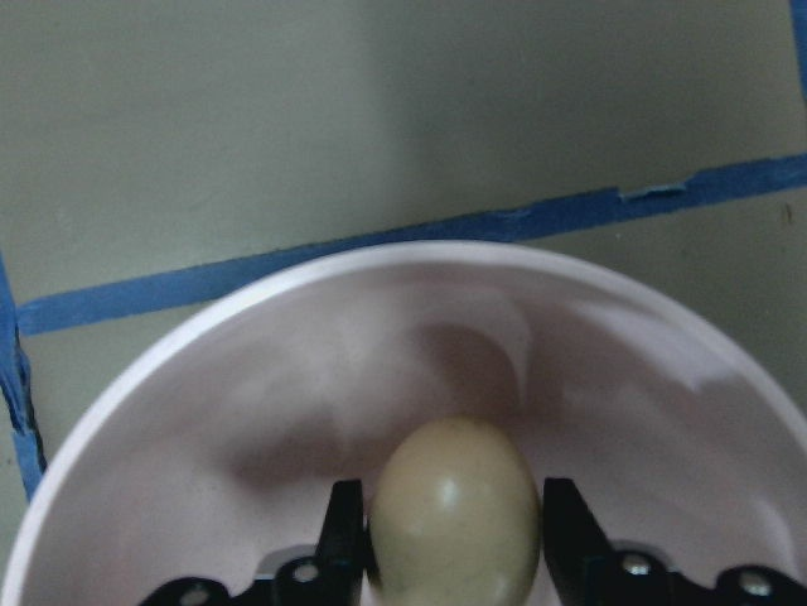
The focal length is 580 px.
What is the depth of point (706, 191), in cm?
16.5
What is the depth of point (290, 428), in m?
0.156
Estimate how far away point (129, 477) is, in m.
0.136
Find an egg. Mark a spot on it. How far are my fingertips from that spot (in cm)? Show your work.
Where the fingertips would meet: at (452, 514), depth: about 16.0 cm
Egg: at (455, 508), depth: about 13.2 cm
Forward = object depth - fingertip depth = 13.2 - 16.0 = -2.8 cm
Right of the fingertips: about -0.1 cm
Down from the fingertips: about -1.2 cm
Distance = sqrt(forward^2 + right^2 + down^2) = sqrt((-2.8)^2 + (-0.1)^2 + (-1.2)^2) = 3.0 cm
